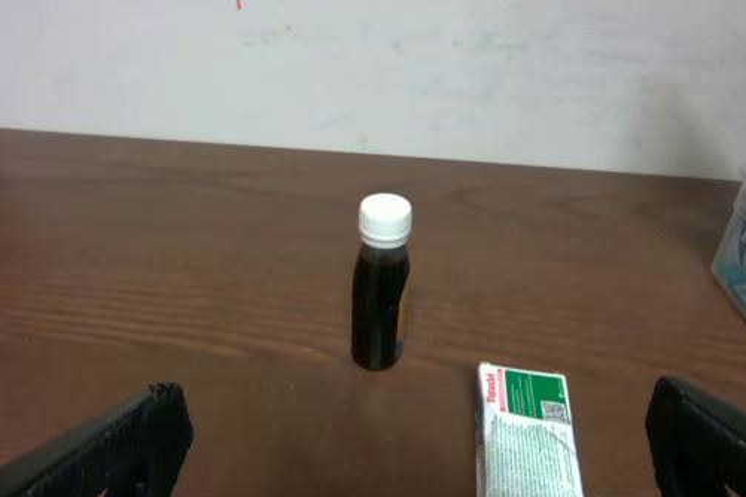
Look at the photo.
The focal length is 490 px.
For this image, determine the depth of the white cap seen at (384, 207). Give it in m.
Around 0.272m
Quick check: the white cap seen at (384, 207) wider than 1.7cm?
Yes
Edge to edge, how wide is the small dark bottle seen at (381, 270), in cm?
Around 3.2cm
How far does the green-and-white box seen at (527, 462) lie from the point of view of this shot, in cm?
Around 23.4cm
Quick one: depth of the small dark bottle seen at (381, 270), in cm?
Around 28.0cm
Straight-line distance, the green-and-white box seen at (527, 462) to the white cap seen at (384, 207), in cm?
Around 14.9cm
